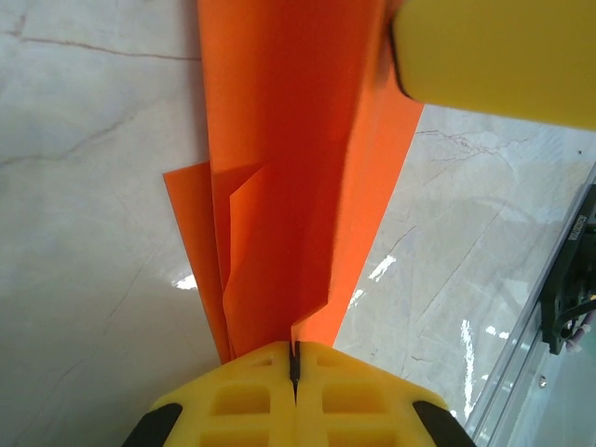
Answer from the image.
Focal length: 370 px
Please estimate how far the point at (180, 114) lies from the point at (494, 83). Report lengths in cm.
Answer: 5.3 centimetres
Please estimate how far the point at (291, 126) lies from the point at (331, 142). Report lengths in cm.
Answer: 0.9 centimetres
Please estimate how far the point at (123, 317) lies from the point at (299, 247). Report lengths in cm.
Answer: 4.0 centimetres
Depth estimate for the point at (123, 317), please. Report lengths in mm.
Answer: 67 millimetres
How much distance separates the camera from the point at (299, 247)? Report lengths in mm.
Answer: 86 millimetres
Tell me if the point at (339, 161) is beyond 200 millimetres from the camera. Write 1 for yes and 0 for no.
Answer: 0
